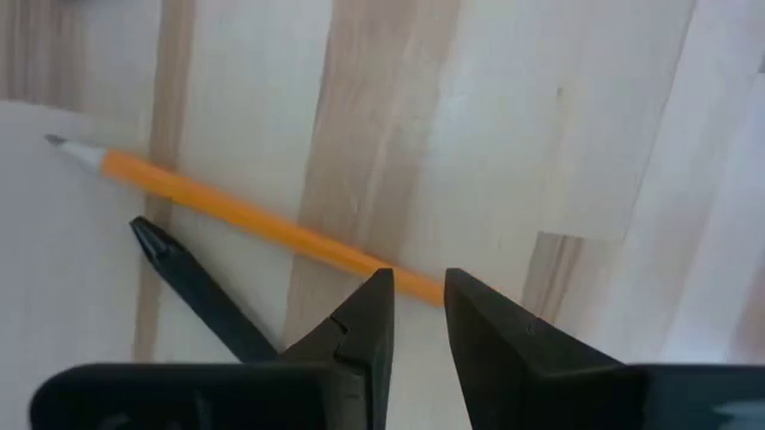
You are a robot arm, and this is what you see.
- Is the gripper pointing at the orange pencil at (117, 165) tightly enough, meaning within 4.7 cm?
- no
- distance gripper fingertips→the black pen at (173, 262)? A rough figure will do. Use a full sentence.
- The distance from the fingertips to the black pen at (173, 262) is 7 cm.
